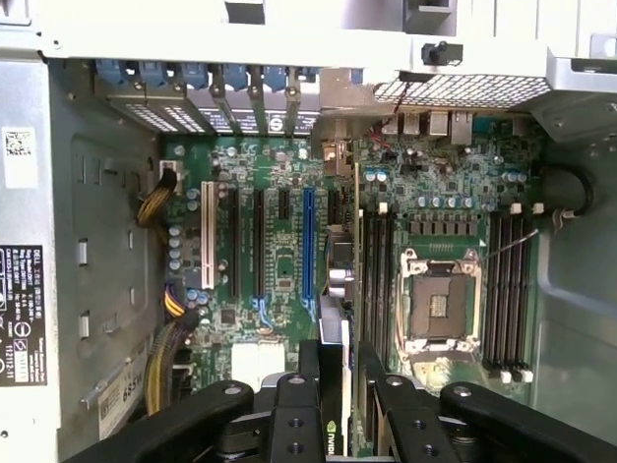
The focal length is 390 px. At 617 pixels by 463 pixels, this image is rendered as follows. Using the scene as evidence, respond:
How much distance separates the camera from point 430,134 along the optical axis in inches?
11.81

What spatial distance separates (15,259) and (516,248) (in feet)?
1.161

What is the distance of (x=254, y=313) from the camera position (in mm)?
326

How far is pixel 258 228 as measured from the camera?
0.315m

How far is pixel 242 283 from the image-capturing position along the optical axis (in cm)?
32.3

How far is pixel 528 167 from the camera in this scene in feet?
1.109

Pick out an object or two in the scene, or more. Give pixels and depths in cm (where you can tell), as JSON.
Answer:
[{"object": "bare CPU socket", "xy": [441, 308], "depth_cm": 33.8}, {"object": "gpu", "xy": [332, 433]}]

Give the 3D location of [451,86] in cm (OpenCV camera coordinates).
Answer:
(8.5, -8.6, 23.0)

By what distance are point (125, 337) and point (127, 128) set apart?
0.448 feet

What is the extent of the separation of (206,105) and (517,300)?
0.303m

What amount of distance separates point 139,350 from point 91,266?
99 mm

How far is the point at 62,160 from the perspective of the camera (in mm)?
176

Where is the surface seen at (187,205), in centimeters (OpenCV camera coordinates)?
(-9.8, -2.1, 31.2)

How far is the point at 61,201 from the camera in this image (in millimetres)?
177

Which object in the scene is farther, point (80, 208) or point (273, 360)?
point (273, 360)

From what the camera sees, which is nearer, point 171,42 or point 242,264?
point 171,42

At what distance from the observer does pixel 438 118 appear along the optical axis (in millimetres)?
299

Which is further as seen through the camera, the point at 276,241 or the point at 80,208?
the point at 276,241
